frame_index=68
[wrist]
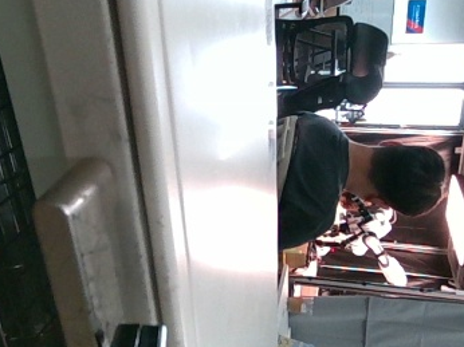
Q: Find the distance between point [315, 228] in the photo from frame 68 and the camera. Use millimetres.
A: 1495 millimeters
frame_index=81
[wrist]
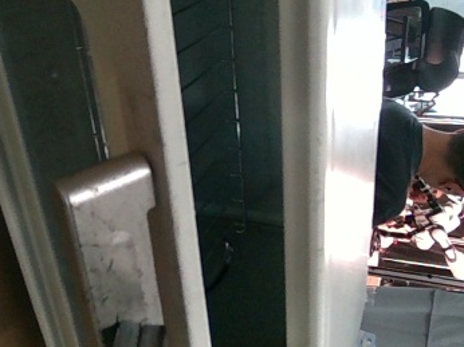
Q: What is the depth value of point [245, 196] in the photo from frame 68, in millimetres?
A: 267 millimeters
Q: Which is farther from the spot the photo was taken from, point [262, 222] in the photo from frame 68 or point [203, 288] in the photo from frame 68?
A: Point [262, 222] in the photo from frame 68
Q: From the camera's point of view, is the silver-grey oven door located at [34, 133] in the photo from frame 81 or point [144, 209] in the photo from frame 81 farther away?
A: The silver-grey oven door located at [34, 133] in the photo from frame 81
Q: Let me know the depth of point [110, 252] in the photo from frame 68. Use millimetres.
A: 154 millimeters
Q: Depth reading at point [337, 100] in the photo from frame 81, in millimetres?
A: 208 millimeters
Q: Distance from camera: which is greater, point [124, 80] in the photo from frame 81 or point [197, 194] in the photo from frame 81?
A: Point [197, 194] in the photo from frame 81
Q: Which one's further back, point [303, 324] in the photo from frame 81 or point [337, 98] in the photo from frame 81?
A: Point [303, 324] in the photo from frame 81
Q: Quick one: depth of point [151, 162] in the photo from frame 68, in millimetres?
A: 150 millimeters
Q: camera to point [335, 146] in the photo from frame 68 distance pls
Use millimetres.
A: 1516 millimeters
